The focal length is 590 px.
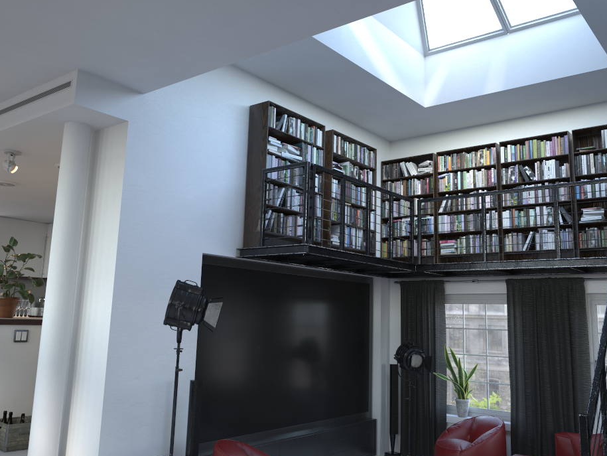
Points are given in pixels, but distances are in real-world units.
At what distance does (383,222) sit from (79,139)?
15.2 ft

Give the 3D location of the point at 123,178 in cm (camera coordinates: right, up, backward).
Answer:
(-160, 44, -526)

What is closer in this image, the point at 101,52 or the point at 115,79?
the point at 101,52

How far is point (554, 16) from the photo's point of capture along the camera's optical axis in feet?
21.5

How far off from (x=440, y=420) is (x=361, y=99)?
4299mm

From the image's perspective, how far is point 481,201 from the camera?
6.97 metres

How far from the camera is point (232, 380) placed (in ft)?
20.6

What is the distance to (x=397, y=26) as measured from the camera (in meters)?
6.99

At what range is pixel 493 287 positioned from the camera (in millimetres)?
7703

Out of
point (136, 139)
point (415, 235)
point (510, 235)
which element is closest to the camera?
point (136, 139)

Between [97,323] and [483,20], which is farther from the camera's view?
[483,20]

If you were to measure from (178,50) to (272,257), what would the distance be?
2.78m

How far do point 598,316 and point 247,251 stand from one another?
14.0ft

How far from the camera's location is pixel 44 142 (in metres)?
6.11

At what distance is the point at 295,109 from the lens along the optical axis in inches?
285

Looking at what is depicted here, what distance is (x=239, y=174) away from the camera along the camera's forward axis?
640 centimetres

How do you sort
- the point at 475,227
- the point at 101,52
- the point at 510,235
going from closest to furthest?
the point at 101,52 → the point at 510,235 → the point at 475,227

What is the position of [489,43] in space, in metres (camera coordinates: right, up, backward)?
(2.27, 2.25, -7.06)

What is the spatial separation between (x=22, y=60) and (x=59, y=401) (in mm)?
2877

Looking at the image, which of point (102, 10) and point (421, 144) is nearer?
point (102, 10)

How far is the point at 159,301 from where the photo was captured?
5473 mm

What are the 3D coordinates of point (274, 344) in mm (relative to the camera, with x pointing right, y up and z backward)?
(-335, -1340, -6814)

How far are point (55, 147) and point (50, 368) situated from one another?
2418 millimetres
